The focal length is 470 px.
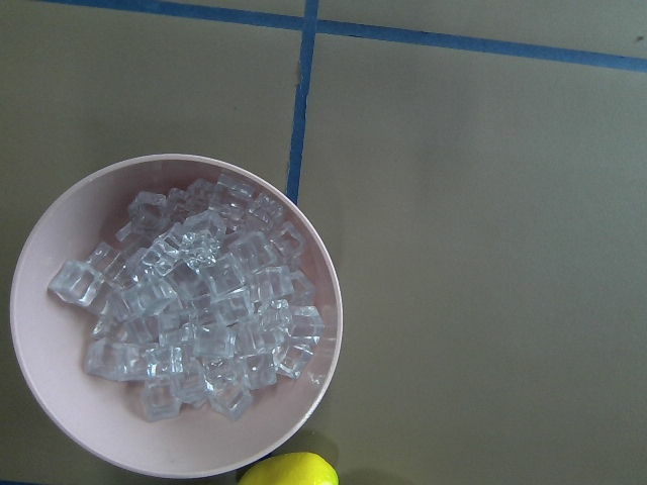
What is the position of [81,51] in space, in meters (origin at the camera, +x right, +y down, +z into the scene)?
(-0.188, -0.147, 0.361)

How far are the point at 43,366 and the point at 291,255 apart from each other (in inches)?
6.81

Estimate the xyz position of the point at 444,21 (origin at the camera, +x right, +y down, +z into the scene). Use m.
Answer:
(0.093, -0.171, 0.364)

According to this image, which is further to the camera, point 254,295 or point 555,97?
point 555,97

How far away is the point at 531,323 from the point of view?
387 millimetres

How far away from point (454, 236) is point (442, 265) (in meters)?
0.03

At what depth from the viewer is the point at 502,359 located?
0.39m

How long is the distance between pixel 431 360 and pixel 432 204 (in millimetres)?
129

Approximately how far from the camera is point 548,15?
1.198ft

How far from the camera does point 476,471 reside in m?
0.40

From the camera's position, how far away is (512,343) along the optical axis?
15.27 inches

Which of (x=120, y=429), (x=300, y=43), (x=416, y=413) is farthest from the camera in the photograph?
(x=416, y=413)

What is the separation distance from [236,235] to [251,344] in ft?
0.25

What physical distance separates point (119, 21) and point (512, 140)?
0.32m

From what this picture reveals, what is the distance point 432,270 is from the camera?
38.1cm

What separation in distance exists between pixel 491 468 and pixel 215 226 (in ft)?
1.01

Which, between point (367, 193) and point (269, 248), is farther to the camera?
point (367, 193)

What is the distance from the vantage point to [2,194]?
1.215 ft

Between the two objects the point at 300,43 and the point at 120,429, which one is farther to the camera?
the point at 300,43

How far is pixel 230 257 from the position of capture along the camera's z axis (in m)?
0.32

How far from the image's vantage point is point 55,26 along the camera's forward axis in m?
0.36

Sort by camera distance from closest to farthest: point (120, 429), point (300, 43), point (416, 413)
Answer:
point (120, 429) → point (300, 43) → point (416, 413)

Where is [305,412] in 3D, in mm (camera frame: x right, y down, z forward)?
(-12, 108, 294)
